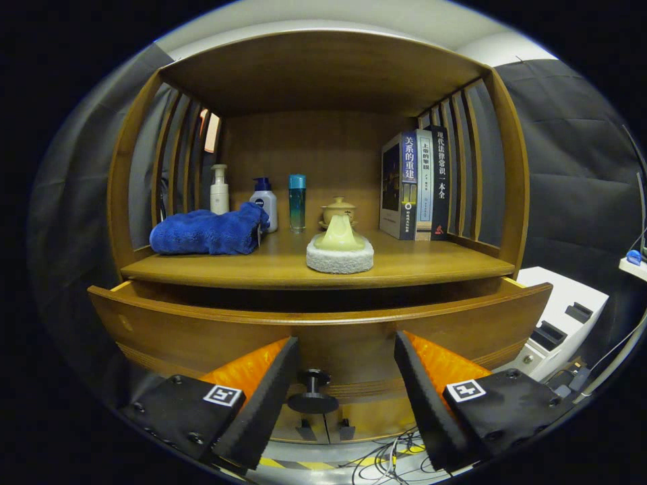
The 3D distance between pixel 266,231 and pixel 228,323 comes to 0.391 m.
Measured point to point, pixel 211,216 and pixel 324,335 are 0.273 m apart.
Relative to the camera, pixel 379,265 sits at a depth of 0.260 m.
